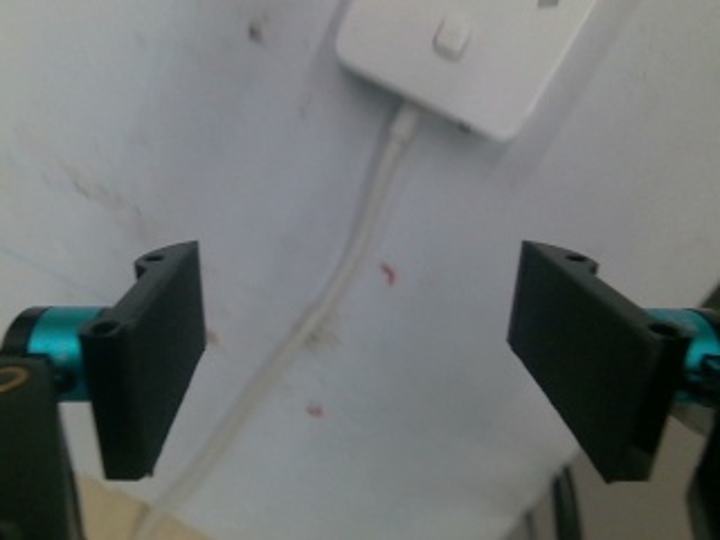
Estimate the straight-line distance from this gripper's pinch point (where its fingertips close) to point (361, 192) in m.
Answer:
0.14

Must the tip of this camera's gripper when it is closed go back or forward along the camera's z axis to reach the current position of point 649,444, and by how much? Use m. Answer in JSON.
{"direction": "back", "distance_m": 0.033}

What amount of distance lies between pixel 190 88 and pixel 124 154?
5.0cm

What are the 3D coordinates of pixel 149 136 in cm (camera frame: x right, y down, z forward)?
(-10.9, -6.9, 24.3)

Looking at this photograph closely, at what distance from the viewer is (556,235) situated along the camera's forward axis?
0.25 meters

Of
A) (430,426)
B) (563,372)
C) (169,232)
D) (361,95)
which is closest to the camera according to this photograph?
(563,372)

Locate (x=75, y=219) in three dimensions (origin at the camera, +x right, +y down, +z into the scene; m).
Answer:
(-0.159, -0.028, 0.259)

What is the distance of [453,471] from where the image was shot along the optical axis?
29.8 cm

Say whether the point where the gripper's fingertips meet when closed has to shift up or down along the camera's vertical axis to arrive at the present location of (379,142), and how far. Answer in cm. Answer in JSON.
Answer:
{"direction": "up", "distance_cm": 6.4}

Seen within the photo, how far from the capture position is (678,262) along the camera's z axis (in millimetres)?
253

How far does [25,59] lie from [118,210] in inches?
3.44

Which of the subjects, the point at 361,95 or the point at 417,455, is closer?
the point at 361,95

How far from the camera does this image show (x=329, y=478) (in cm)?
30.4

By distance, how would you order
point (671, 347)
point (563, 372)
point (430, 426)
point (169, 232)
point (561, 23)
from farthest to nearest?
point (430, 426)
point (169, 232)
point (561, 23)
point (563, 372)
point (671, 347)

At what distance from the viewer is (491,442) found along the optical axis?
0.953 feet

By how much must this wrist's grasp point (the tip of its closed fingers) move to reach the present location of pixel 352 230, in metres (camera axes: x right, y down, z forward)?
(-0.004, -0.022, 0.142)

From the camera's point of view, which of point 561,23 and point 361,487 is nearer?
point 561,23

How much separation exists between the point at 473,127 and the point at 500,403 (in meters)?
0.16

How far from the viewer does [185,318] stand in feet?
0.33

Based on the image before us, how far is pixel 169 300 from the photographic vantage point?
90 millimetres

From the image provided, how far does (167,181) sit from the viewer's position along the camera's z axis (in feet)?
0.82

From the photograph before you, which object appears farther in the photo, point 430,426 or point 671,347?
point 430,426

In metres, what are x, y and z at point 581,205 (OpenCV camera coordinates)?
(0.106, -0.031, 0.246)

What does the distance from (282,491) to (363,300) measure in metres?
0.14

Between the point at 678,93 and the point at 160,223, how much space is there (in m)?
0.26

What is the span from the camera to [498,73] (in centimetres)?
20.2

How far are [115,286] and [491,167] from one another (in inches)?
8.43
